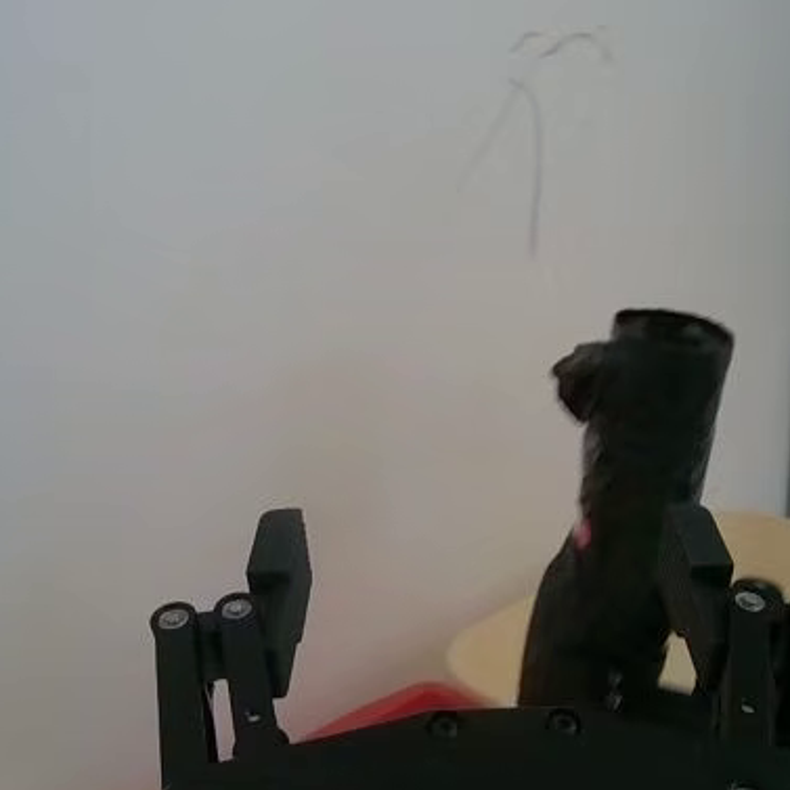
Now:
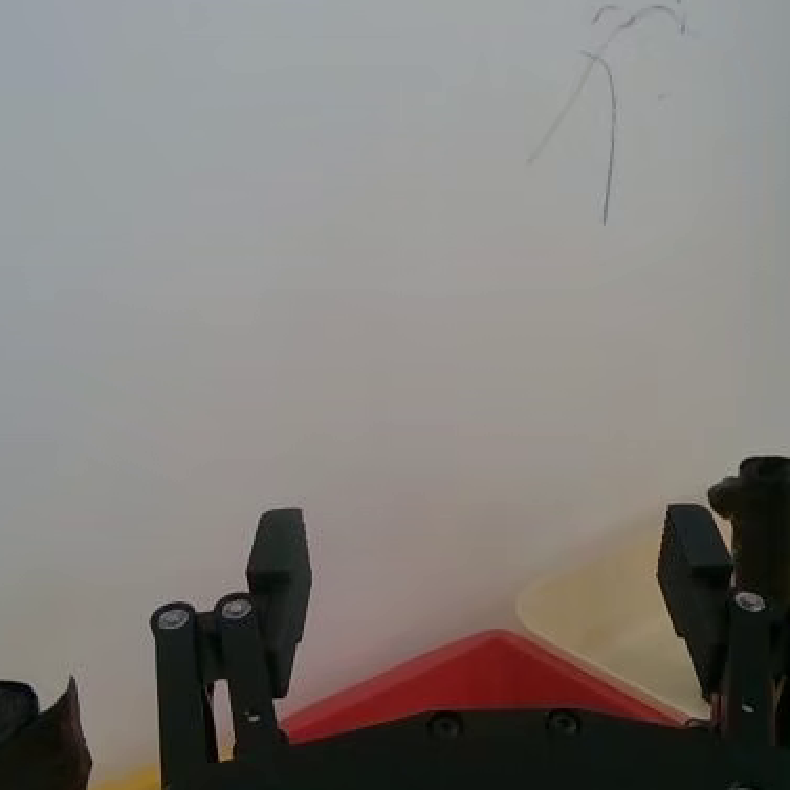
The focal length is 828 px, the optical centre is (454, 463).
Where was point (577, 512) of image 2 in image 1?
[508, 551]
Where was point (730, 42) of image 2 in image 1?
[653, 72]
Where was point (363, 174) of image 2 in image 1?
[275, 205]
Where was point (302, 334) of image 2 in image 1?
[211, 376]
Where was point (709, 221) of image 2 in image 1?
[636, 251]
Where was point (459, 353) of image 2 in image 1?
[383, 391]
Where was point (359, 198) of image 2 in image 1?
[271, 229]
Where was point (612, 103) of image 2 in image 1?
[537, 132]
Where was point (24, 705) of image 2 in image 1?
out of view
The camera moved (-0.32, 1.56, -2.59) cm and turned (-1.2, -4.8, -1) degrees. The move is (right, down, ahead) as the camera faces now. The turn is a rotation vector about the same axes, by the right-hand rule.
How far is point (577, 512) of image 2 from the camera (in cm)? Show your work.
Match in image 1: (508, 551)
Lens distortion: small
Corrected for the turn = (508, 551) rotated by (1.2, 4.8, 1) degrees = (577, 536)
Disparity in y = 536 - 512 = 24 px
Pixels from centre = 536 - 463 = 73 px
Depth = (focal length × move down - pixels from centre × move ahead) / disparity = (828 × 1.56 - 73 × (-2.59)) / 24 = (1291.68 - (-189.07)) / 24 = 1480.75 / 24 = 61.7 cm
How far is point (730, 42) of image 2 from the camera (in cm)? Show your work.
Match in image 1: (653, 72)
Lens distortion: small
Corrected for the turn = (653, 72) rotated by (1.2, 4.8, 1) degrees = (738, 45)
Disparity in x = 738 - 730 = 8 px, too small to triangulate
Depth by eye ≈ 58.7 cm
